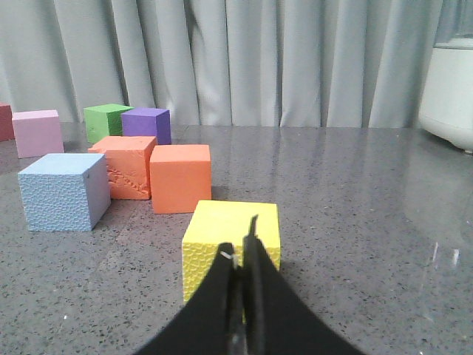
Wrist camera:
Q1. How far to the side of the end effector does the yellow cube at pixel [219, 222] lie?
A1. Left: 1.4 centimeters.

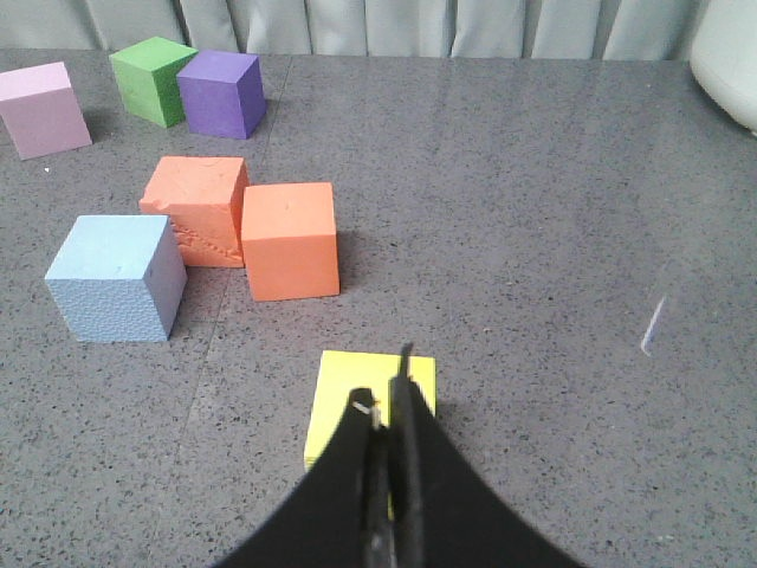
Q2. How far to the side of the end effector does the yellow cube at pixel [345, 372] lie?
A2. Left: 1.9 centimeters.

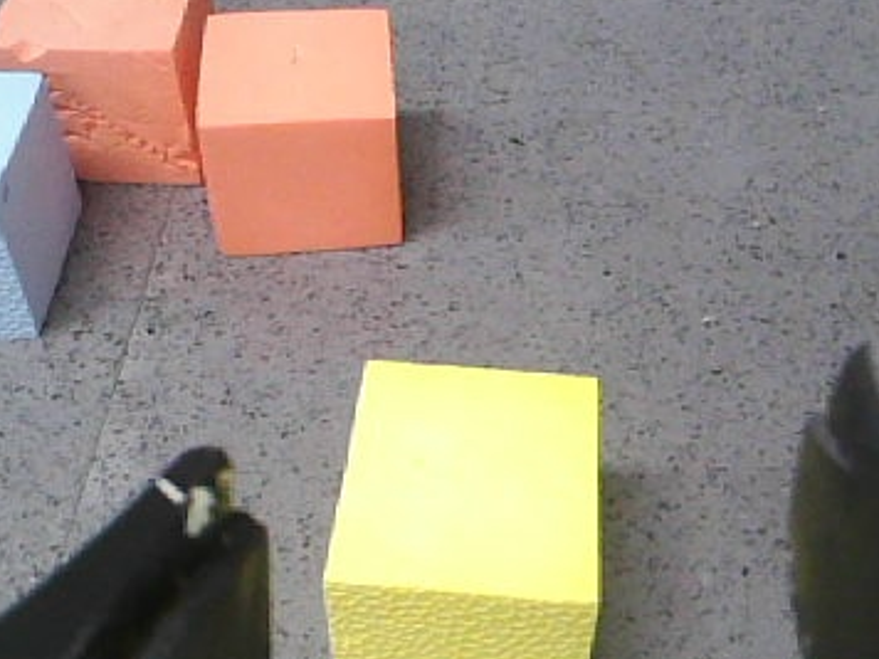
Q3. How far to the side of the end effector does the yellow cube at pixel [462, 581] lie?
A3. Left: 1.1 centimeters.

